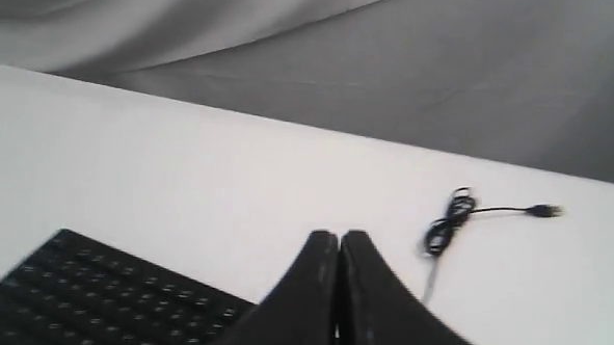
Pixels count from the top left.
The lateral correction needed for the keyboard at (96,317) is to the left.
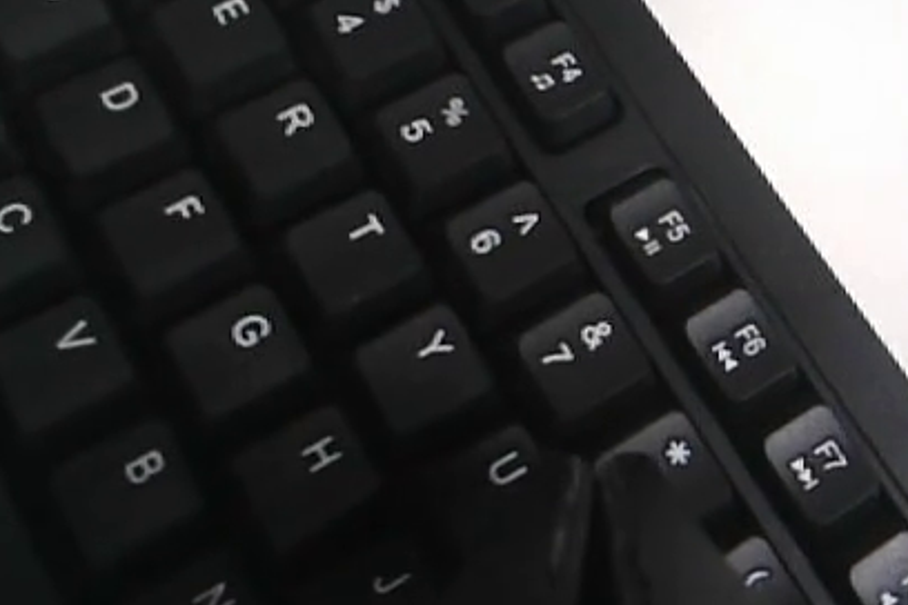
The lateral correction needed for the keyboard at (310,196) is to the left.
